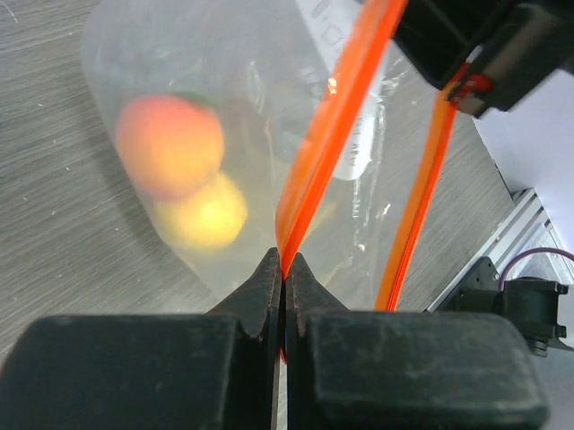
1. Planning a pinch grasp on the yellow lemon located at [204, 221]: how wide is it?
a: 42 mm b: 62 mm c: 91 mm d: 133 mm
b
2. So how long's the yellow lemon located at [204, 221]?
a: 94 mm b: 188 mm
a
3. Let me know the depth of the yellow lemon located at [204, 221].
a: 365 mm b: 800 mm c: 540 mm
a
